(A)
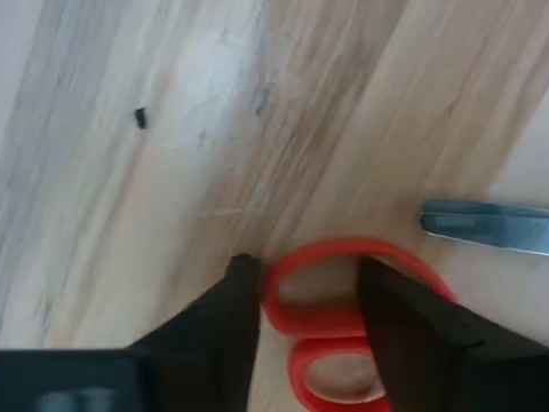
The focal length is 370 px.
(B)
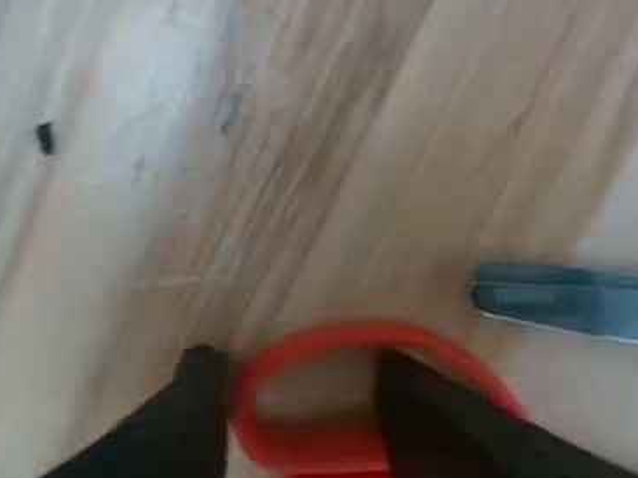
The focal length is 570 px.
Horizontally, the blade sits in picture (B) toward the right.
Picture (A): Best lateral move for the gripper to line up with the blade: right.
